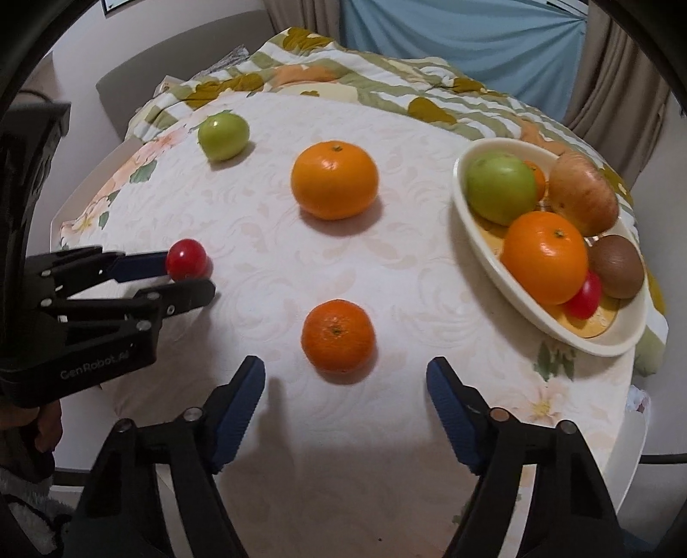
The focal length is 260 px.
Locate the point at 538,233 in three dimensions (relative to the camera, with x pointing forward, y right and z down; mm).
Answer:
(110, 104, -32)

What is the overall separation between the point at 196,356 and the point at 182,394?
2.5cm

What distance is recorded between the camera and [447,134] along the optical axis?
23.2cm

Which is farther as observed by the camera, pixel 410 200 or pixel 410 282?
pixel 410 200

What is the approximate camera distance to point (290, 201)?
7.54 inches

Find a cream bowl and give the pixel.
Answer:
(485, 253)

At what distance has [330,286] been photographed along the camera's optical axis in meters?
0.156

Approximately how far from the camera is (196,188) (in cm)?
21.5

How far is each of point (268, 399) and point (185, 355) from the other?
0.062m

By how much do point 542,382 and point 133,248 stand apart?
1.108 ft

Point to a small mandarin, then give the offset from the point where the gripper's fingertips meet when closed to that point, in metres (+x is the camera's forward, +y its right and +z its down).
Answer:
(337,335), offset (-0.016, -0.004, -0.018)

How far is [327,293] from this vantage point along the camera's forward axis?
15.4 cm

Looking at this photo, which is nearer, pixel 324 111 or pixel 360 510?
pixel 360 510

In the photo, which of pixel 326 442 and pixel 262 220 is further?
pixel 262 220

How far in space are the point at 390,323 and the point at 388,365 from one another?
0.023 metres

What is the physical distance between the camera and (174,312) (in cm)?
12.0

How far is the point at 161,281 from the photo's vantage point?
16.5 centimetres

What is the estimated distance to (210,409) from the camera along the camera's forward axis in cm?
7.2

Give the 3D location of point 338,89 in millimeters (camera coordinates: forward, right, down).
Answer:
(603, -17, -594)
